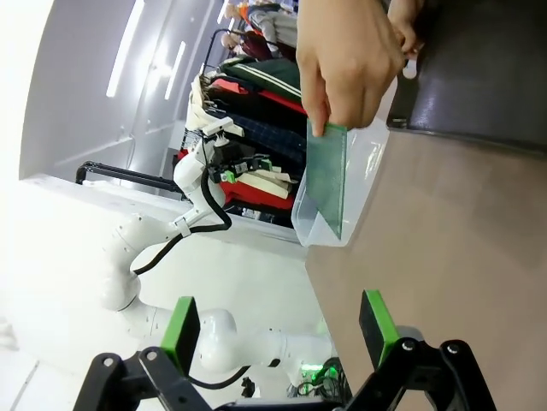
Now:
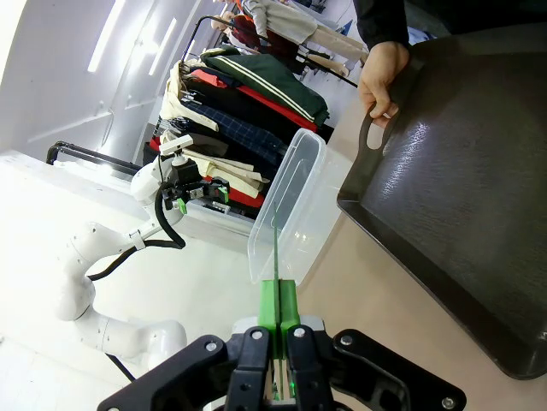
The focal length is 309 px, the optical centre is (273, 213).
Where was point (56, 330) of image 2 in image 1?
[94, 349]
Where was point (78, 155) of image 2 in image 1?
[107, 173]
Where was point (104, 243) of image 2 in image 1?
[151, 231]
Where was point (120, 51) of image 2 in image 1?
[136, 76]
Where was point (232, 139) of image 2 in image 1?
[258, 142]
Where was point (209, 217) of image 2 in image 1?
[242, 224]
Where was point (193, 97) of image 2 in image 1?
[217, 106]
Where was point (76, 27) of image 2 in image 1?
[92, 53]
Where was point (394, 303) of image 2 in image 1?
[443, 217]
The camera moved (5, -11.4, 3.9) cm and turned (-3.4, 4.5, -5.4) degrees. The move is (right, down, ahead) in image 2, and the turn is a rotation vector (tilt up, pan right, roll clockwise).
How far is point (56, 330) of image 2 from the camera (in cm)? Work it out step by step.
In image 1: (94, 349)
Lens distortion: too large to triangulate
Estimated depth ≈ 197.5 cm
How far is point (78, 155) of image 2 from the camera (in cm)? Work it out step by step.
In image 1: (107, 173)
Lens distortion: too large to triangulate
Estimated depth ≈ 181.0 cm
